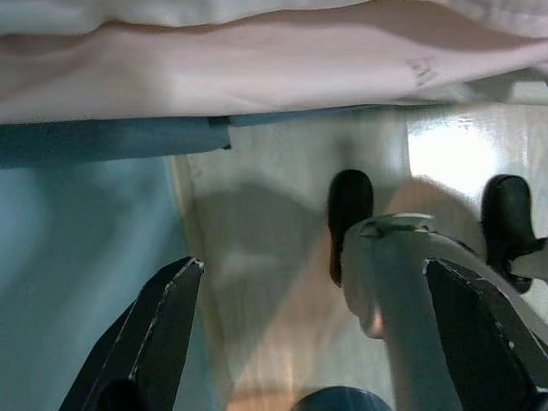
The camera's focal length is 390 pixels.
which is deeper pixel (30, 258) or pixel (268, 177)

pixel (268, 177)

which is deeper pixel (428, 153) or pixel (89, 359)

pixel (428, 153)

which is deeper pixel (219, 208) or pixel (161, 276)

pixel (219, 208)

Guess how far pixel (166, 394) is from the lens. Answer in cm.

8.1

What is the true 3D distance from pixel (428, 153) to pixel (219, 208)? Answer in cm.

36.1

